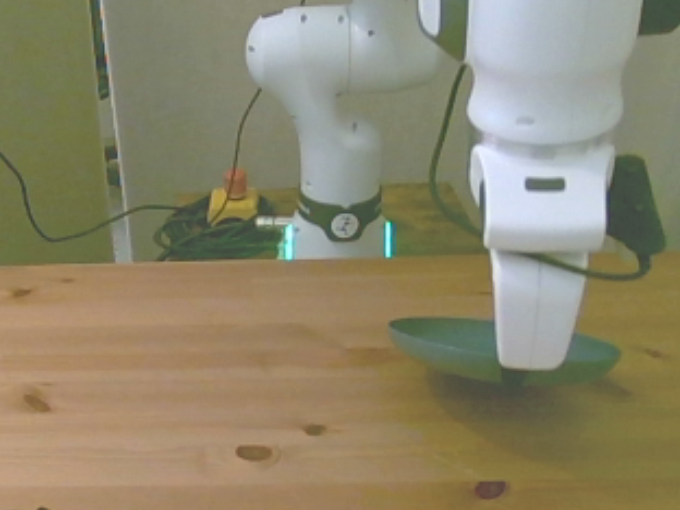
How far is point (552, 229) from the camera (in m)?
0.465
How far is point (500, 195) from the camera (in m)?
0.484
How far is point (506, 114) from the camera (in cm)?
48.1
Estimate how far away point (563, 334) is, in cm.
49.1
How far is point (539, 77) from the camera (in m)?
0.454
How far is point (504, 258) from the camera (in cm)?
48.7
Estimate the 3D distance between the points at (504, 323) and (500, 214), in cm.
6.4
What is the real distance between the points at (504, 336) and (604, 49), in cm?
16.4
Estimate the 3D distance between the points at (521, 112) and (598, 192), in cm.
6.1
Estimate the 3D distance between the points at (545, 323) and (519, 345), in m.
0.021
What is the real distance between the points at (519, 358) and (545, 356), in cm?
1.5
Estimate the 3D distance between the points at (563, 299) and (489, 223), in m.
0.060
